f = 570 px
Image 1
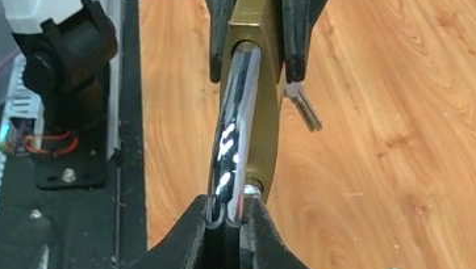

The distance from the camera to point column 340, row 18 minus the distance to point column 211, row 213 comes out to 66.2 cm.
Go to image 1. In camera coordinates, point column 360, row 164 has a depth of 60.9 cm.
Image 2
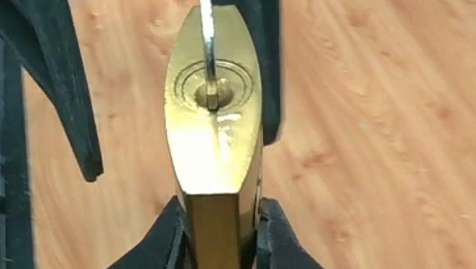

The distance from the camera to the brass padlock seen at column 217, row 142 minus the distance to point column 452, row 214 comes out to -46.9 cm.
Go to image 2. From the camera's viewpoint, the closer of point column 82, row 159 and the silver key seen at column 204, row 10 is the silver key seen at column 204, row 10.
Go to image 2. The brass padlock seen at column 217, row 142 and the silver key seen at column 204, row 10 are 2.3 cm apart.
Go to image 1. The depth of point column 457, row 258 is 53.3 cm.
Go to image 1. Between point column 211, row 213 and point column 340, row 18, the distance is 70.2 cm.
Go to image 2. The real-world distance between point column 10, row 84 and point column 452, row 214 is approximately 49.3 cm.
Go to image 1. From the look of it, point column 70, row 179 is 57.9 cm from the camera.
